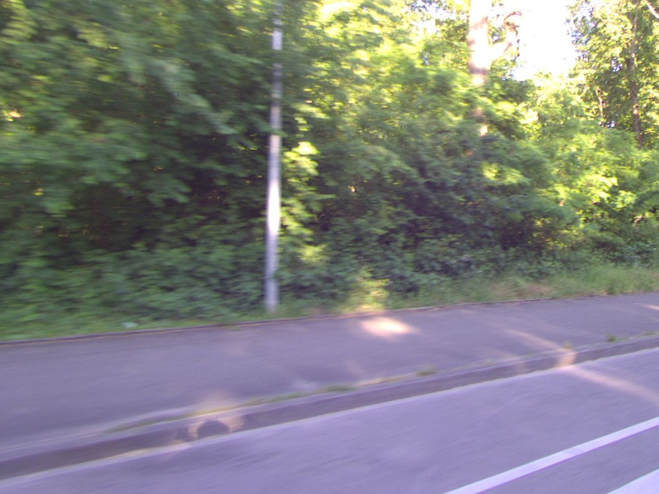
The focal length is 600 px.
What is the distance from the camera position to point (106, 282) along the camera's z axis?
29.7ft

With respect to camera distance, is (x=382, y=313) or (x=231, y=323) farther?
(x=382, y=313)

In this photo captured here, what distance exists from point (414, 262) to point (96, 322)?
20.3 ft

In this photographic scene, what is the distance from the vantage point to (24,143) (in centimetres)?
801

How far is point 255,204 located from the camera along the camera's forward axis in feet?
37.2

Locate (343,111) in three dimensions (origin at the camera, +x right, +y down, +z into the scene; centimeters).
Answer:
(28, -244, 1118)

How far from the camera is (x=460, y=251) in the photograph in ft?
41.3

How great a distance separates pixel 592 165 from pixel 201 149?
11241 millimetres

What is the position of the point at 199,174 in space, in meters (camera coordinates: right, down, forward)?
(-2.14, -1.18, 10.33)

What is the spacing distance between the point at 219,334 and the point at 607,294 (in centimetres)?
964

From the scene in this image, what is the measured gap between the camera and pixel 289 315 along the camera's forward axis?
931 centimetres

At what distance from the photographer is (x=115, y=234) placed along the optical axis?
10112 mm

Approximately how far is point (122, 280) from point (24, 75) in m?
3.32

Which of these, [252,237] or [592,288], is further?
[592,288]

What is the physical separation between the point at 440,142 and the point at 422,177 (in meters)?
0.81

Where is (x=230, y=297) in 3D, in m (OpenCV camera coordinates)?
(-1.55, 0.77, 9.77)

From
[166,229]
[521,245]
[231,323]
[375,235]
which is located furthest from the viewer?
[521,245]

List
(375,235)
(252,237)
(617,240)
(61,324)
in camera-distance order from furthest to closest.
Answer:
(617,240), (375,235), (252,237), (61,324)

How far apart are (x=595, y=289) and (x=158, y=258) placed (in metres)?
9.95

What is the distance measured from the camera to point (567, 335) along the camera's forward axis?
8420 mm

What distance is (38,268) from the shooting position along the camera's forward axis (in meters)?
8.55

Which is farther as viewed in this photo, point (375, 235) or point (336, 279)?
point (375, 235)

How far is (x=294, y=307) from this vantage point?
9665 mm
